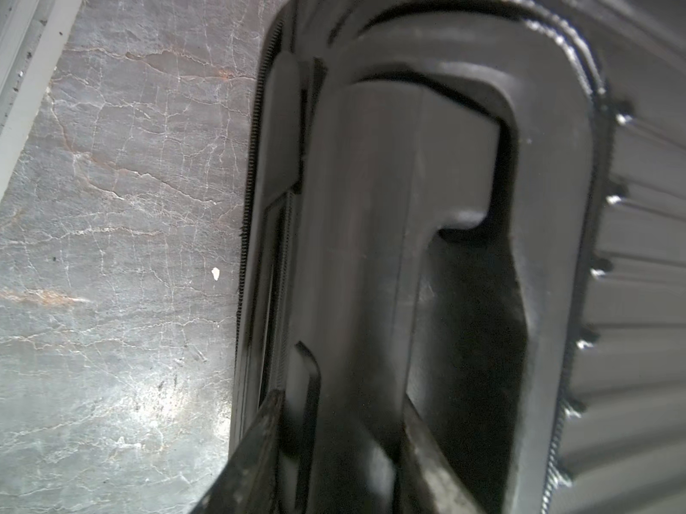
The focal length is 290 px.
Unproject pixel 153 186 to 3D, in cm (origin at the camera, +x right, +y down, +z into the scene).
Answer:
(-15.2, -5.3, 22.4)

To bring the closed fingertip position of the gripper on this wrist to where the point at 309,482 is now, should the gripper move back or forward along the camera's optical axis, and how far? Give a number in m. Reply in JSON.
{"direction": "back", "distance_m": 0.033}

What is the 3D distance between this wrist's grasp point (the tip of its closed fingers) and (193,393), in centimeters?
21.4

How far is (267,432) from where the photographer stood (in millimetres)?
69

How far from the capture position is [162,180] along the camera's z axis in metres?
0.226

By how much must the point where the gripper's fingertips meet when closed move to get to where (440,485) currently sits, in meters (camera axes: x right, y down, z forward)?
(0.021, -0.007, -0.039)

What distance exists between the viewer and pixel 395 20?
66 mm

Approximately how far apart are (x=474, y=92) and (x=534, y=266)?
4.5cm

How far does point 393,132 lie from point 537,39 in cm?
4.3

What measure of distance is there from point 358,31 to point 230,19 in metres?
0.231

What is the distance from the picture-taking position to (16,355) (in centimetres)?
20.6

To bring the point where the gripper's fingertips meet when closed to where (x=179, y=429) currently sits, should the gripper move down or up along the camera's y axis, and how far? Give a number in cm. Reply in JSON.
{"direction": "down", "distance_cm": 9.4}

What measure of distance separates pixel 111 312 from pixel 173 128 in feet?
0.480

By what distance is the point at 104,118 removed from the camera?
20.9 centimetres

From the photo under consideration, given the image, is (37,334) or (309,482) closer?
(309,482)

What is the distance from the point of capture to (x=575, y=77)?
0.235 feet

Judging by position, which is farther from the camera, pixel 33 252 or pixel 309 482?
pixel 33 252

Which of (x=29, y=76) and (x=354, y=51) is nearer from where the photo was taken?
(x=354, y=51)

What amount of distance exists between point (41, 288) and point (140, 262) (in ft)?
0.216

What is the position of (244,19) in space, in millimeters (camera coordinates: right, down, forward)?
(-84, -188, 235)

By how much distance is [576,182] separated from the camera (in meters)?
0.077

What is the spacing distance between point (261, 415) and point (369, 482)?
1.16 inches

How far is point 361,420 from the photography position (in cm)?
6.3

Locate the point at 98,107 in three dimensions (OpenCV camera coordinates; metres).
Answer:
(-0.182, -0.104, 0.207)

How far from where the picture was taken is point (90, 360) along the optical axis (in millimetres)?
222
